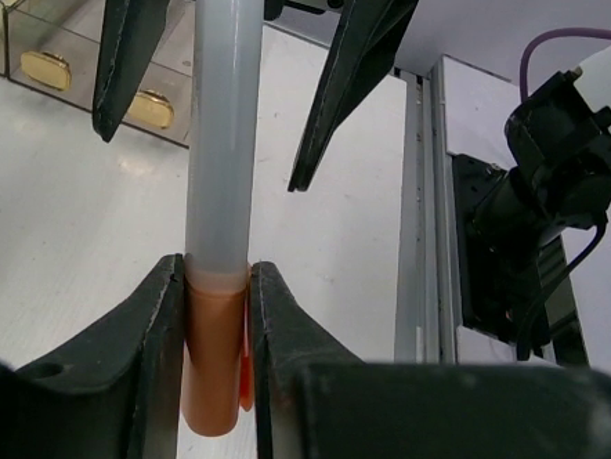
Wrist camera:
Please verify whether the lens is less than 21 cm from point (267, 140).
No.
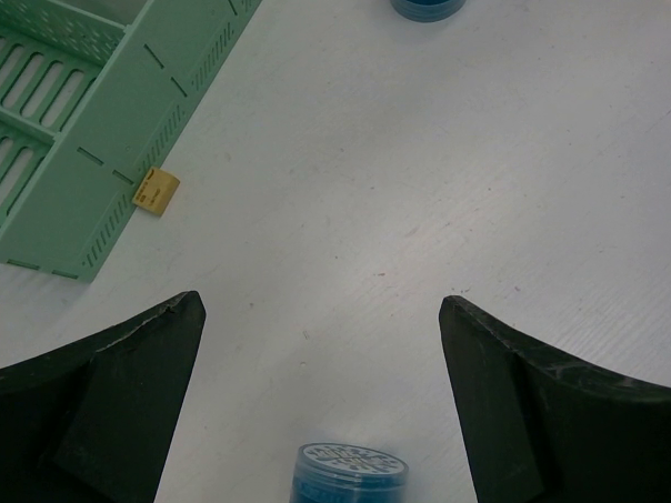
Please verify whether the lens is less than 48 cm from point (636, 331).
Yes.
